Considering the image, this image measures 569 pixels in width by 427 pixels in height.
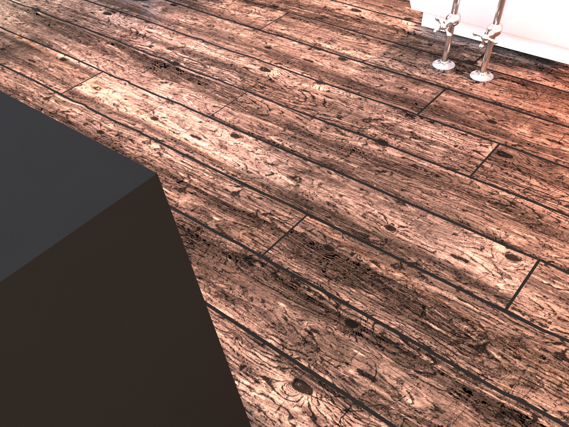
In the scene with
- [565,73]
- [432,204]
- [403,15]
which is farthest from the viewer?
[403,15]

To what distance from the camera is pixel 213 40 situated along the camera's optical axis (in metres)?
2.37

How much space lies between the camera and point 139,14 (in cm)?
261

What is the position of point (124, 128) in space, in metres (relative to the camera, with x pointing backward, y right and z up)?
(-1.92, -0.58, 0.30)

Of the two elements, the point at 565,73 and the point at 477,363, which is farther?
the point at 565,73

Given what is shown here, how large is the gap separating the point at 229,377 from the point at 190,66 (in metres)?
1.67

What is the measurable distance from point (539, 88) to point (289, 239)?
1.15 m

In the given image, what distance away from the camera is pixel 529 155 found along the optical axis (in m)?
1.69

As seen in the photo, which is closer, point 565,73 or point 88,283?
point 88,283

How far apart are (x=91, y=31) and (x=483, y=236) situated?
6.55 ft

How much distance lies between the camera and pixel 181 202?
64.0 inches

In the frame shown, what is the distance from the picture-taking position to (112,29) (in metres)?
2.51

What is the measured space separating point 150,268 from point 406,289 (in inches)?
37.3

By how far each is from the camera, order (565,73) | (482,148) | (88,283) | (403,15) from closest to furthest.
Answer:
(88,283)
(482,148)
(565,73)
(403,15)

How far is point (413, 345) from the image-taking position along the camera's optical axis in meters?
1.24

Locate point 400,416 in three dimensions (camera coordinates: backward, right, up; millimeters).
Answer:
(-1126, 250, -439)

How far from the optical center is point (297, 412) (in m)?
1.15

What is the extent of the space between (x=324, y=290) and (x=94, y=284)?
94 centimetres

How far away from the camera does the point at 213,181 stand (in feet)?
5.53

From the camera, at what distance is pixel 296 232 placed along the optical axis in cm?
151

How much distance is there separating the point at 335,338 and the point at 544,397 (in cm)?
47

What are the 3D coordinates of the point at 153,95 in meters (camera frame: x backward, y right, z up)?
(-2.07, -0.51, 0.46)

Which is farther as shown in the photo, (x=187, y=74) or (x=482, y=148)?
(x=187, y=74)
